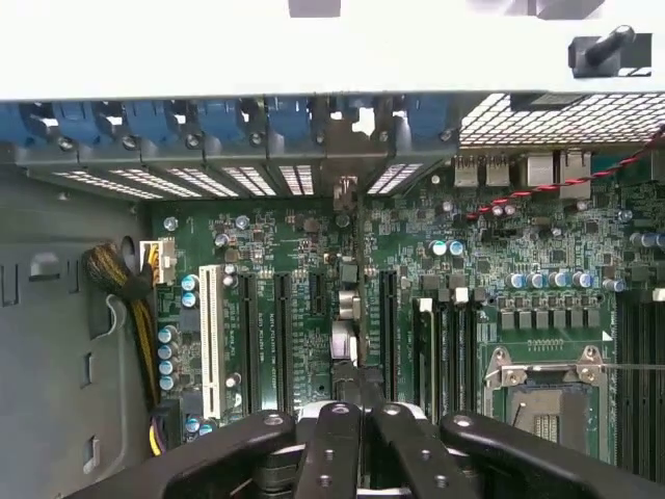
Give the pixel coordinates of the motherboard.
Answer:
(520, 260)

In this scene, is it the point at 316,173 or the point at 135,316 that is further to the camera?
the point at 135,316

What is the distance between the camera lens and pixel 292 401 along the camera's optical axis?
24.0 centimetres

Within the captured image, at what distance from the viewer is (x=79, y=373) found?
0.576ft

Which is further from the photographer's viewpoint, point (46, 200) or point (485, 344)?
point (485, 344)

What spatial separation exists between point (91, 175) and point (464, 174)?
0.179 meters

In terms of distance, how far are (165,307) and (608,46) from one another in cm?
23.0

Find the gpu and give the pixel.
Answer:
(351,311)

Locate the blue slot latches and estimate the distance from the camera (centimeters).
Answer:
[208, 119], 11.8 centimeters

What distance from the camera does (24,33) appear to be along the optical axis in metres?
0.086

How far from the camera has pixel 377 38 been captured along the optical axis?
0.294ft

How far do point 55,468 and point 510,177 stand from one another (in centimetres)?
25.7

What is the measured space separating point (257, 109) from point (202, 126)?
1.8 centimetres

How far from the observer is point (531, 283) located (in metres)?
0.237

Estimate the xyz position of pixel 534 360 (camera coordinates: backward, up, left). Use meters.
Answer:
(-0.243, -0.063, -0.122)

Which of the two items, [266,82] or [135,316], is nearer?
[266,82]

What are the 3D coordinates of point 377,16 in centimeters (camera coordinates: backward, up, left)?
(-8.9, 5.2, -1.0)

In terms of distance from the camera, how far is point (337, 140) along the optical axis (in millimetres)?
132

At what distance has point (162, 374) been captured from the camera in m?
0.235

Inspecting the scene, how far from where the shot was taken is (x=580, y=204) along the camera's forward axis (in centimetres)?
23.1
